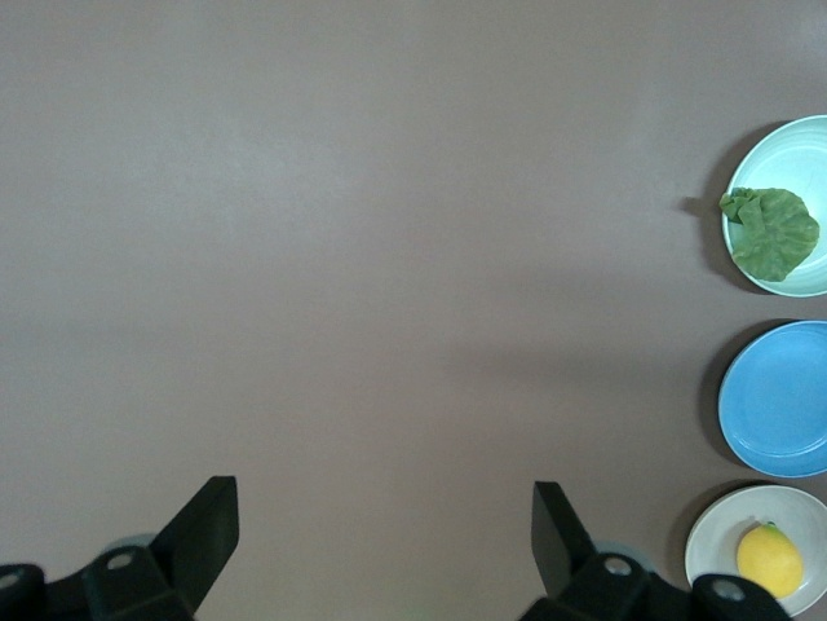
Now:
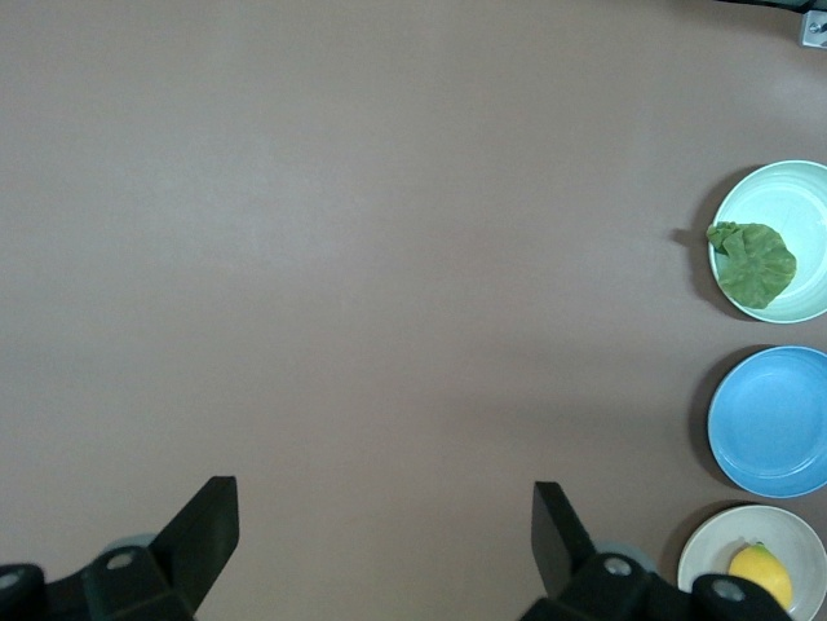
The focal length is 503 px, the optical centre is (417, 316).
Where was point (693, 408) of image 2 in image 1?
[703, 385]
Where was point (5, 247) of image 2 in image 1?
out of view
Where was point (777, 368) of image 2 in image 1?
[794, 343]
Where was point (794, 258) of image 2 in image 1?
[816, 224]
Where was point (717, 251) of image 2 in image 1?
[732, 221]
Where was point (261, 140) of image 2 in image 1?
[230, 120]
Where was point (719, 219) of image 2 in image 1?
[734, 185]
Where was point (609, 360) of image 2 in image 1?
[613, 341]
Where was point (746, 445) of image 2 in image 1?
[758, 424]
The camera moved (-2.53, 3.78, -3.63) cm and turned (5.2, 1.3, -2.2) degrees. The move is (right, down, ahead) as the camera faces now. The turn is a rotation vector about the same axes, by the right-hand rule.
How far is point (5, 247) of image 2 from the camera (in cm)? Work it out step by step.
In image 1: out of view, so can't triangulate
Depth by eye ≈ 60.9 cm
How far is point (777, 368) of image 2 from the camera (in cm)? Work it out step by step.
In image 1: (794, 343)
Lens distortion: small
Corrected for the turn = (794, 343) rotated by (-5.2, -1.3, 2.2) degrees = (778, 403)
Parallax in y = 403 - 368 = 35 px
Pixels from centre = 403 - 316 = 87 px
Depth = (focal length · move down - pixels from centre · move ahead) / parallax = (503 · 3.78 - 87 · (-3.63)) / 35 = (1901.34 - (-315.81)) / 35 = 2217.15 / 35 = 63.3 cm
